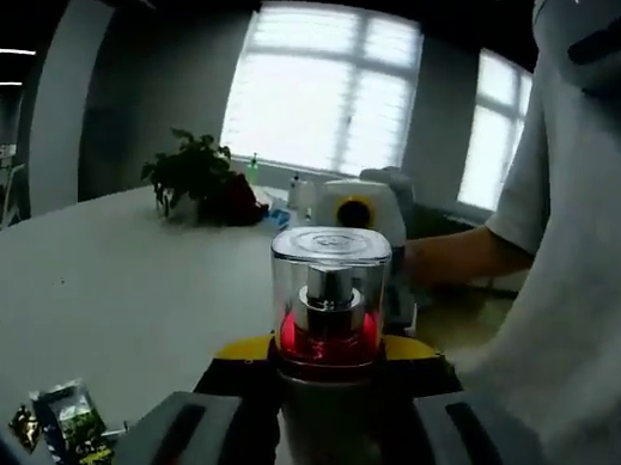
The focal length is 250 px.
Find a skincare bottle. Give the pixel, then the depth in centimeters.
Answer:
(330, 281), 7.7 centimeters

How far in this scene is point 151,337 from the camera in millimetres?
356

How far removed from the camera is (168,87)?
7.076ft

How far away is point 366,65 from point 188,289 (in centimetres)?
245.8

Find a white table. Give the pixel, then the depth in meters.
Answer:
[117,293], 0.426 meters

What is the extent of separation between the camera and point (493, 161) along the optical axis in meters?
2.095

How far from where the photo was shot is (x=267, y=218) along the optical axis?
1026mm

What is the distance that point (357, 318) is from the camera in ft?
0.259

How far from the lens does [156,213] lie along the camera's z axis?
936mm

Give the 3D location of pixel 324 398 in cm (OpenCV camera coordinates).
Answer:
(0.4, 6.2, 7.9)

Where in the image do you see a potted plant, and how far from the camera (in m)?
(189, 173), 0.845 m

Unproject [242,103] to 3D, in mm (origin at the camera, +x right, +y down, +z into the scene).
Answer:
(-704, -1284, 2251)

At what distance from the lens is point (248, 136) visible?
2.342 metres

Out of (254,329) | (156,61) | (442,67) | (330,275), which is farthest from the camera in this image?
(156,61)

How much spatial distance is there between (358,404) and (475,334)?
2219mm

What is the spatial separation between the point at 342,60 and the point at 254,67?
0.897 metres

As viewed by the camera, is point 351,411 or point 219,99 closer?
point 351,411

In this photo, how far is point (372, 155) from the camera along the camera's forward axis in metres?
2.283

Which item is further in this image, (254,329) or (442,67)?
(442,67)

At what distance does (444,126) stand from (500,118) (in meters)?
0.762
